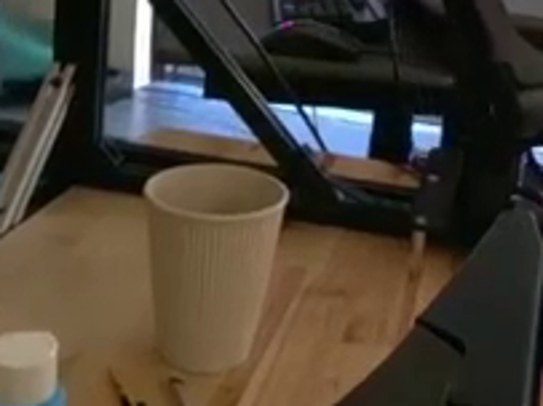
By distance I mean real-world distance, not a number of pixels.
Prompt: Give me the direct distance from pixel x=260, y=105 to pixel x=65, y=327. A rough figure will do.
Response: 25cm

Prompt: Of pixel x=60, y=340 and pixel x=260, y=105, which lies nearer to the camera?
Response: pixel x=60, y=340

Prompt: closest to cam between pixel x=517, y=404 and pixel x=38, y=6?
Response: pixel x=517, y=404

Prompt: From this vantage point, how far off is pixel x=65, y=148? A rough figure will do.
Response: 79cm

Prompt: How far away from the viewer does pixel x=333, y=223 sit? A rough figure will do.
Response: 76cm

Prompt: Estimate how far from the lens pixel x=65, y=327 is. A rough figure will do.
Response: 60cm

